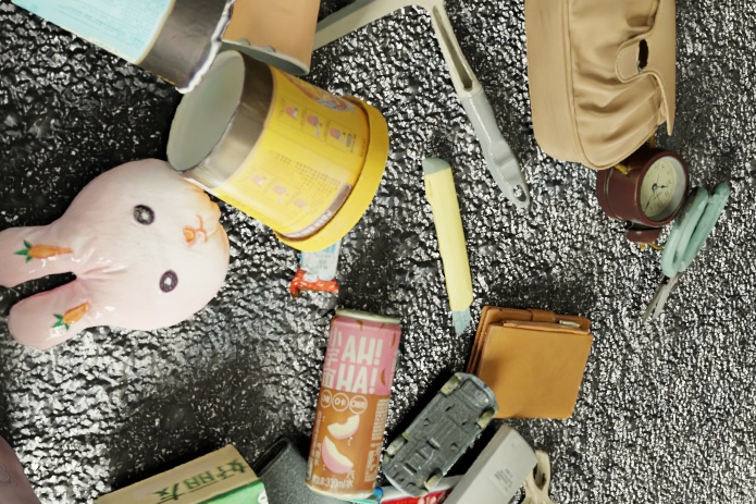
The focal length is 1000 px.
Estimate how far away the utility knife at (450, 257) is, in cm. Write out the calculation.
Opposite edges: (433, 157), (469, 326)
Physical span parallel to the image plane ≈ 15.0 cm
Span in the image = √((469 − 433)² + (326 − 157)²) = 173 px
Distance = focal length × physical span / span in the image = 1000 × 15.0 / 173 = 86.7 cm
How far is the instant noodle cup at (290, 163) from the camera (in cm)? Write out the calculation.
Opposite edges: (181, 100), (374, 196)
Physical span parallel to the image plane ≈ 15.1 cm
Span in the image = √((374 − 181)² + (196 − 100)²) = 216 px
Distance = focal length × physical span / span in the image = 1000 × 15.1 / 216 = 69.9 cm
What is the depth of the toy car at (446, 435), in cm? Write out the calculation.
Opposite edges: (482, 380), (393, 486)
Physical span parallel to the image plane ≈ 12.3 cm
Span in the image = √((482 − 393)² + (486 − 380)²) = 138 px
Distance = focal length × physical span / span in the image = 1000 × 12.3 / 138 = 89.1 cm
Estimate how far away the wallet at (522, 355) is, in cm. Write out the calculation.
Opposite edges: (467, 362), (587, 362)
Physical span parallel to the image plane ≈ 11.3 cm
Span in the image = 587 − 467 = 120 px
Distance = focal length × physical span / span in the image = 1000 × 11.3 / 120 = 94.2 cm
